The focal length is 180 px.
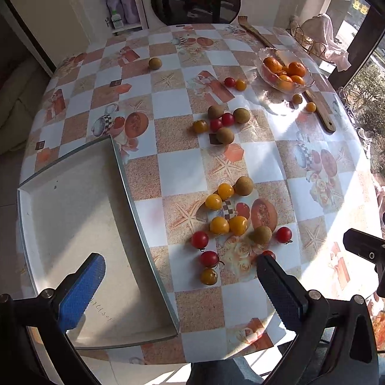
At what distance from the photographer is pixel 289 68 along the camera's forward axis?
0.28 metres

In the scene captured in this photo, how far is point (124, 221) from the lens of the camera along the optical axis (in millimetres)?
238

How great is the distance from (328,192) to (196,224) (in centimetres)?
23.3

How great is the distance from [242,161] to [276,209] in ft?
0.28

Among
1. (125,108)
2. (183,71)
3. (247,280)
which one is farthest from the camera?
(183,71)

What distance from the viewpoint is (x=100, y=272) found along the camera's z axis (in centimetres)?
9.6

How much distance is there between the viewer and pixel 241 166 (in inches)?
10.24

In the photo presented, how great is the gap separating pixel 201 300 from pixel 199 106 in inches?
11.79

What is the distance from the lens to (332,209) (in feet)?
0.80

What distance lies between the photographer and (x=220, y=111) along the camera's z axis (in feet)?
0.87

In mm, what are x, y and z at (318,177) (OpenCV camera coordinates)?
(214, -29, 257)

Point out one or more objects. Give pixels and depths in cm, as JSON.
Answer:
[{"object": "tray", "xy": [74, 213], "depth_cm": 23.8}]

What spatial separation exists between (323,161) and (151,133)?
301 millimetres

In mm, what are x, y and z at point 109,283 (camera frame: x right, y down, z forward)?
(-114, 127, 214)

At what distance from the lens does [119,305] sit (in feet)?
0.68

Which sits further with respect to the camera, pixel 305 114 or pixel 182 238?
pixel 305 114

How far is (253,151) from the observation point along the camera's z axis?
26.6cm

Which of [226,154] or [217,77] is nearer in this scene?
[226,154]
